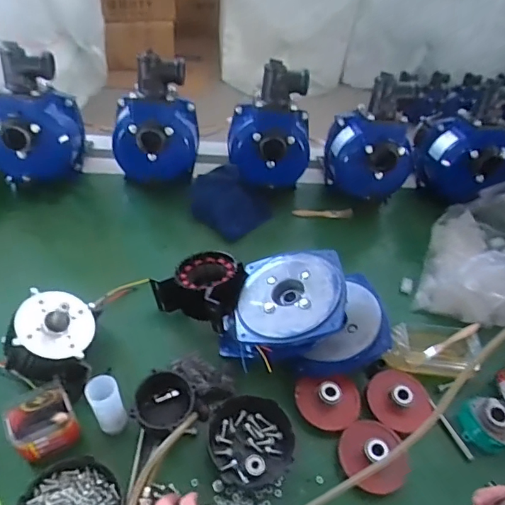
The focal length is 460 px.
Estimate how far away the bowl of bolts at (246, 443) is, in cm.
78.6
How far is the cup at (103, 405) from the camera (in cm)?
74.4
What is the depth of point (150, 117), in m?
1.002
